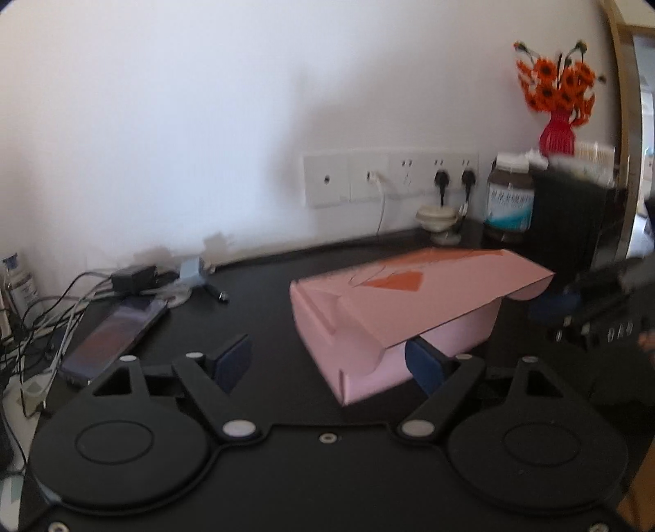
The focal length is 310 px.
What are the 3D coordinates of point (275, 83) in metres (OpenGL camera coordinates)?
(-0.089, 0.305, -0.437)

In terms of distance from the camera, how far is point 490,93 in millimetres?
584

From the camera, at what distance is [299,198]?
526 mm

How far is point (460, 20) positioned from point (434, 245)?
545mm

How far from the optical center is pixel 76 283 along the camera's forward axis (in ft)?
1.363

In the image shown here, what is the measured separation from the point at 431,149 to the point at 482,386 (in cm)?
60.3

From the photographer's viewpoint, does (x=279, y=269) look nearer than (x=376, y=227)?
Yes

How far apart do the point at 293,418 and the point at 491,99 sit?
0.777 meters

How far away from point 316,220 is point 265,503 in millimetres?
528

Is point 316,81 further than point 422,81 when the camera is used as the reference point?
No

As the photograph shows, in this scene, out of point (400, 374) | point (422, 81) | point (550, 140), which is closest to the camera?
point (400, 374)

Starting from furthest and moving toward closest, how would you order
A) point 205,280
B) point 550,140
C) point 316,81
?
point 550,140, point 316,81, point 205,280

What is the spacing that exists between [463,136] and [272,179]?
0.440 m

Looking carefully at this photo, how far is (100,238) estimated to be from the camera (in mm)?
416

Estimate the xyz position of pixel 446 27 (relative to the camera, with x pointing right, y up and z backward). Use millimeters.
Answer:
(260, 530, -482)

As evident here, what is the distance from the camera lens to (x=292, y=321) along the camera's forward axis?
0.343 meters

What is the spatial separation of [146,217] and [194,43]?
30.2cm

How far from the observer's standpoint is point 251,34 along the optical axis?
38.6 cm

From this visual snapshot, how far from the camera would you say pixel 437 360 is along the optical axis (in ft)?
0.347

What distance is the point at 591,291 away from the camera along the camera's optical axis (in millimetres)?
208

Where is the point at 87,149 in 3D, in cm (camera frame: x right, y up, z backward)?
(-39.4, 19.3, -35.4)

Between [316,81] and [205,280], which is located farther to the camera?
[316,81]

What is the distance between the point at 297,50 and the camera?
16.72 inches
